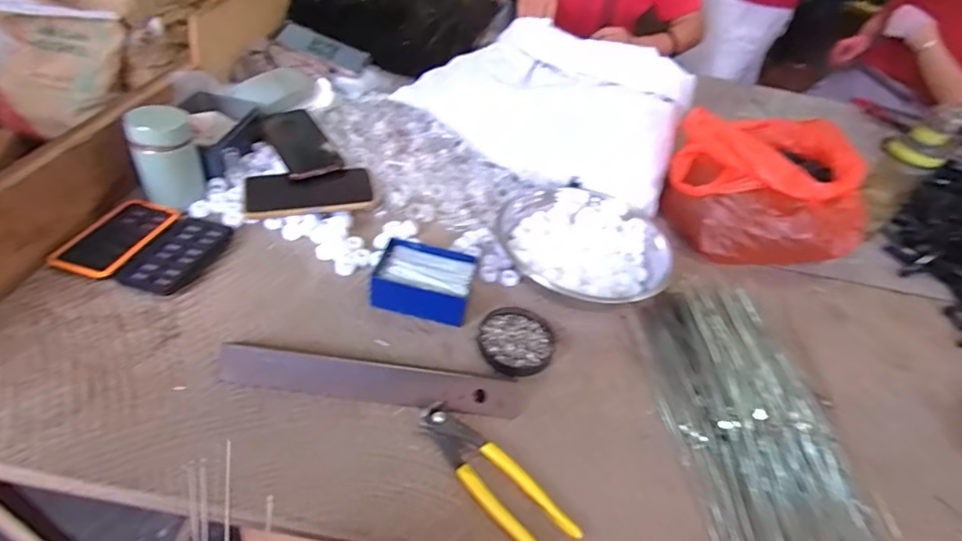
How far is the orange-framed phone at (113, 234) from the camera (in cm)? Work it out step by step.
Opposite edges: (46, 261), (181, 214)
True span parallel to the image plane ≈ 16.5 cm
Apparent span = √((181 − 46)² + (261 − 214)²) = 143 px
Focal length ≈ 510 px
Depth = focal length × true span ÷ apparent span = 510 × 16.5 ÷ 143 = 58.8 cm
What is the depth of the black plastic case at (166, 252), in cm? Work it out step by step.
Opposite edges: (113, 277), (233, 229)
True span parallel to the image plane ≈ 15.0 cm
Apparent span = √((233 − 113)² + (277 − 229)²) = 129 px
Depth = focal length × true span ÷ apparent span = 510 × 15.0 ÷ 129 = 59.3 cm
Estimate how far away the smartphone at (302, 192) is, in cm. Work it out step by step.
Opposite edges: (243, 198), (373, 187)
True span parallel to the image plane ≈ 17.3 cm
Apparent span = √((373 − 243)² + (198 − 187)²) = 130 px
Depth = focal length × true span ÷ apparent span = 510 × 17.3 ÷ 130 = 67.9 cm
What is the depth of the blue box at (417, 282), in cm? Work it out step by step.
Opposite edges: (373, 269), (469, 292)
True span parallel to the image plane ≈ 11.6 cm
Apparent span = √((469 − 373)² + (292 − 269)²) = 99 px
Depth = focal length × true span ÷ apparent span = 510 × 11.6 ÷ 99 = 59.8 cm
